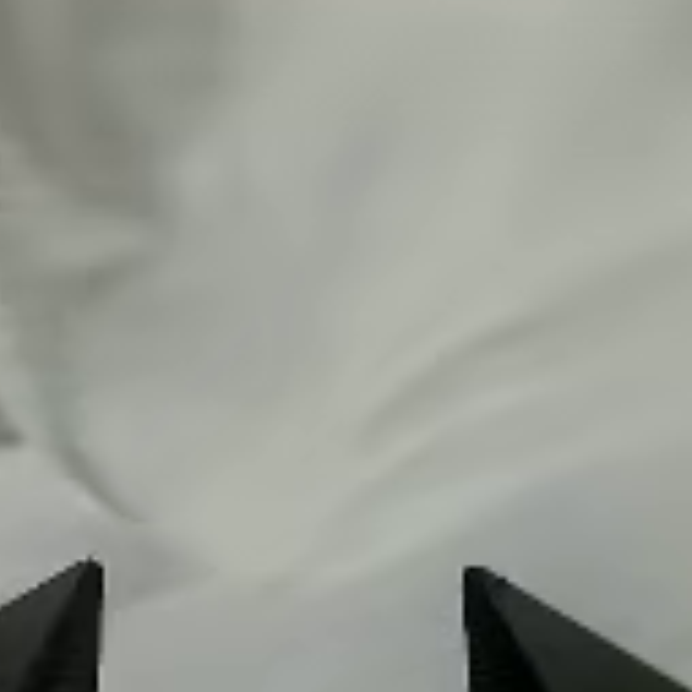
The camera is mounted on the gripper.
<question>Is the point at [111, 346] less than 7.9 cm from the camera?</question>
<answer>No</answer>
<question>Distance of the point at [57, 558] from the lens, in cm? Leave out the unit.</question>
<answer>22.3</answer>
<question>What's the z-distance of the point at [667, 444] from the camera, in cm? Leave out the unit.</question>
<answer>27.6</answer>
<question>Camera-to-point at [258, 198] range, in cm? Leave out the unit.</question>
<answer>18.7</answer>
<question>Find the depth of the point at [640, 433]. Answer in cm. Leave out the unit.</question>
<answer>26.9</answer>
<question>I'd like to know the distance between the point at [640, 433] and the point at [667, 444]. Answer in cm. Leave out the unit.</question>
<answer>1.1</answer>
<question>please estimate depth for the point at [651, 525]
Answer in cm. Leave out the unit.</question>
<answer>29.8</answer>
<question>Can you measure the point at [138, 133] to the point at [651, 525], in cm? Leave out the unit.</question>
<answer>17.3</answer>
